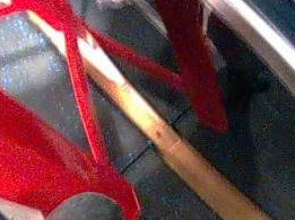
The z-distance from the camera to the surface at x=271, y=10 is 0.208 meters.
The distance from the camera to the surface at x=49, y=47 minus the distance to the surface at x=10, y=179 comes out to 0.411 meters.
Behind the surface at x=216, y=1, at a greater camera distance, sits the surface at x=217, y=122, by 0.387 meters.
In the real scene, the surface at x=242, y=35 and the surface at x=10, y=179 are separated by 0.248 meters, point to point.
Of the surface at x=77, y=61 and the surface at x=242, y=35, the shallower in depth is the surface at x=242, y=35.
